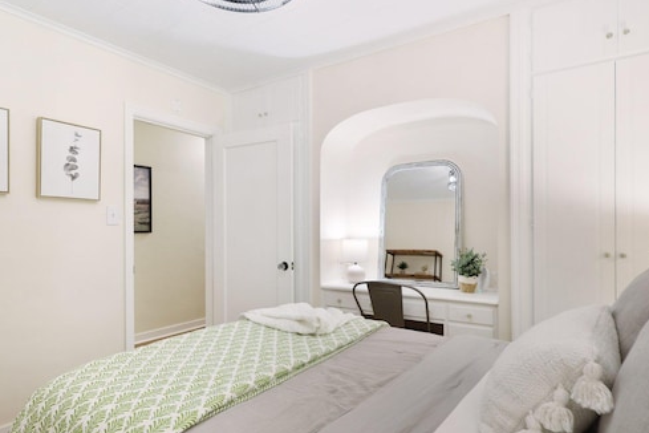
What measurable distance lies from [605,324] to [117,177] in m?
2.92

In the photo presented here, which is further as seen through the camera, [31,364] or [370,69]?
[370,69]

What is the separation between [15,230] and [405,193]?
2.92 m

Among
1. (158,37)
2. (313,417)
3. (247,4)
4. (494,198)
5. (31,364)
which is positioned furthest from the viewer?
(494,198)

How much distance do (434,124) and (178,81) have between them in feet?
7.18

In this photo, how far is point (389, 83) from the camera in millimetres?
3146

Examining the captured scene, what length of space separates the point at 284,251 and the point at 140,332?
205 centimetres

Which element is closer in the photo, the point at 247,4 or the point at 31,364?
the point at 247,4

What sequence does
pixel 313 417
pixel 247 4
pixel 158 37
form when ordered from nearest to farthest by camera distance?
pixel 313 417
pixel 247 4
pixel 158 37

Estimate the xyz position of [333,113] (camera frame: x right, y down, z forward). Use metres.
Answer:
(0.06, -0.82, 3.38)

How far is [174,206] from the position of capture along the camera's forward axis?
4.61 m

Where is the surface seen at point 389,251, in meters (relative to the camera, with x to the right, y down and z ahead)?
(0.56, 0.32, 3.70)

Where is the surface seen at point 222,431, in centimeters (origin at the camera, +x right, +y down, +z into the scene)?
(-26, 54, 100)

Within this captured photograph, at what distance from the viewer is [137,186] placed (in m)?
4.26

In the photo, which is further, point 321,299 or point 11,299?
point 321,299

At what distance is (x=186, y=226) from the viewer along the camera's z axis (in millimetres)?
4748

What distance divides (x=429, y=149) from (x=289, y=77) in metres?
1.34

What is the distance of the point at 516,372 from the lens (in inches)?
38.7

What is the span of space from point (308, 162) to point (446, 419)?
102 inches

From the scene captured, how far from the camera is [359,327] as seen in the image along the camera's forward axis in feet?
6.72

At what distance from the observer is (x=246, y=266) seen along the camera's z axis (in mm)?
3487

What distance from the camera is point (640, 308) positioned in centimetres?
115

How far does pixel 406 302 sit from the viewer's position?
3064 mm
